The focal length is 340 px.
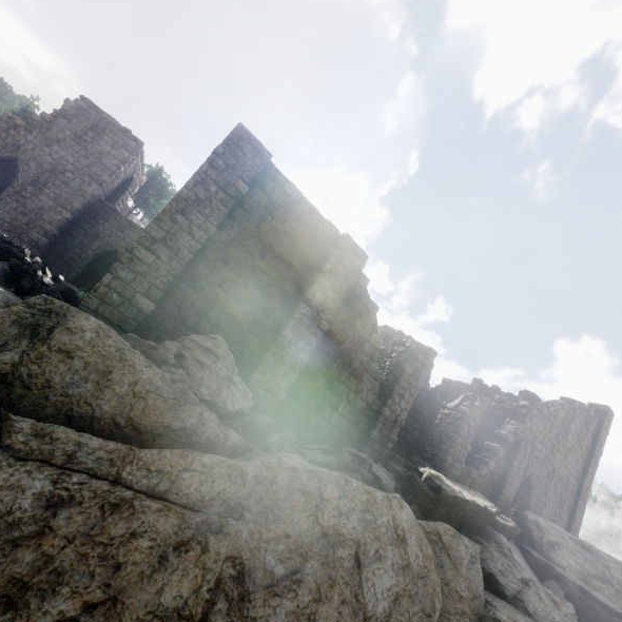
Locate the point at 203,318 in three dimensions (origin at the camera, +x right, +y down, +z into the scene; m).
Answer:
(-3.07, 0.24, 9.75)

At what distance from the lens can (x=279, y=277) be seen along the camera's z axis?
10.9 m

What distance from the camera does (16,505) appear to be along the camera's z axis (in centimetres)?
438

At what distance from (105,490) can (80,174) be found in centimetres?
2288

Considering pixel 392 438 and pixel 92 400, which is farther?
pixel 392 438

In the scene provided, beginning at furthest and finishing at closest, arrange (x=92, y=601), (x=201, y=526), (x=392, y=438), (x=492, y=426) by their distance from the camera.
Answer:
(x=492, y=426) > (x=392, y=438) > (x=201, y=526) > (x=92, y=601)

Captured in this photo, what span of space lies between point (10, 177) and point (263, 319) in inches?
974

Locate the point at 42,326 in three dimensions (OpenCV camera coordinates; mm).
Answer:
(-4876, 284, 6229)

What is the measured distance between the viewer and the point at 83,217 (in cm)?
2231

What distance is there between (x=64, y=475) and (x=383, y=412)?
33.8ft

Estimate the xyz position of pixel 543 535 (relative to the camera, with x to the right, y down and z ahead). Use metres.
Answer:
(10.97, 10.58, 15.57)

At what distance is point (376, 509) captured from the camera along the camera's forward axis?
7.10 m

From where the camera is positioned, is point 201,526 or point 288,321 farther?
point 288,321

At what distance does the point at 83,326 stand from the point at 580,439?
28902 mm

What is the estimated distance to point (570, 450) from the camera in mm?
21818

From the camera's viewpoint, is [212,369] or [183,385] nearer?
[183,385]

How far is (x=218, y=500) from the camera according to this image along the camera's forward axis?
578cm

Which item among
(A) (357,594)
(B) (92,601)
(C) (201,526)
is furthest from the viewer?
(A) (357,594)

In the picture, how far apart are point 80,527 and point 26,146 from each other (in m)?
24.5

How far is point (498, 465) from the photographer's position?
17441 millimetres

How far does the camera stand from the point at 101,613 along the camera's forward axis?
4.30 metres

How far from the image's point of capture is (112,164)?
2218 centimetres

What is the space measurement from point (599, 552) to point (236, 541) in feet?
65.1
